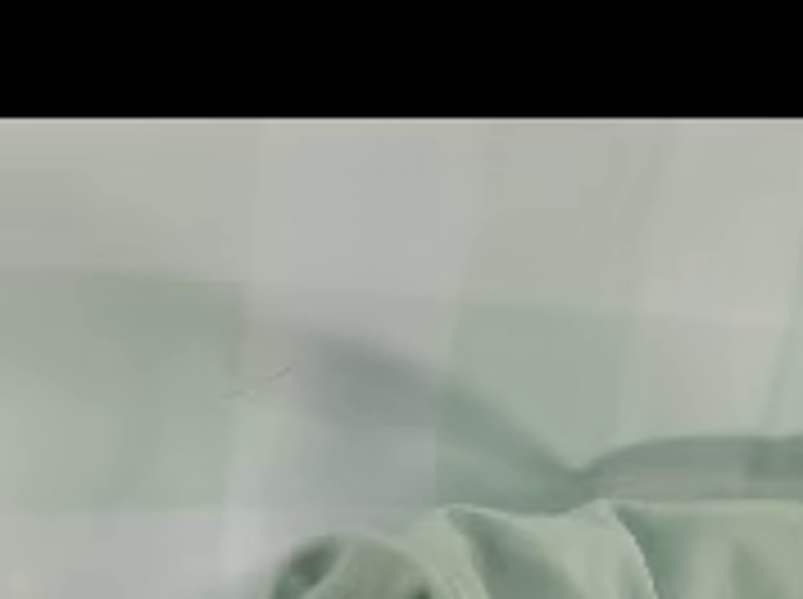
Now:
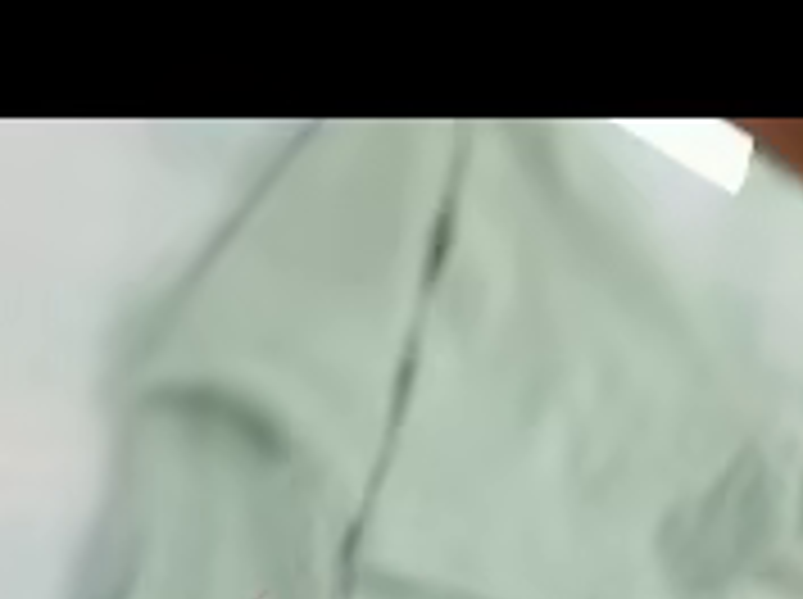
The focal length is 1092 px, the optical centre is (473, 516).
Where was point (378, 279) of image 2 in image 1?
out of view
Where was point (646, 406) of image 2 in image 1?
out of view
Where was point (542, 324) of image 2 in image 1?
out of view
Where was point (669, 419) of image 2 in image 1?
out of view
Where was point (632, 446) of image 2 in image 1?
out of view
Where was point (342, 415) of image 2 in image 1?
out of view
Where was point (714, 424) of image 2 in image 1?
out of view
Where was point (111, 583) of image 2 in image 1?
out of view
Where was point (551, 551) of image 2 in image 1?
out of view
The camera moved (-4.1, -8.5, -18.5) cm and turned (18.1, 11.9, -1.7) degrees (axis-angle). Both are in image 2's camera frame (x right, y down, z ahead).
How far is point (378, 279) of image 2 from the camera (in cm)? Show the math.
Match in image 1: out of view, so can't triangulate
Estimated depth ≈ 33.5 cm
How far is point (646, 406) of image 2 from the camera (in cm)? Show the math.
Match in image 1: out of view, so can't triangulate
Estimated depth ≈ 41.2 cm
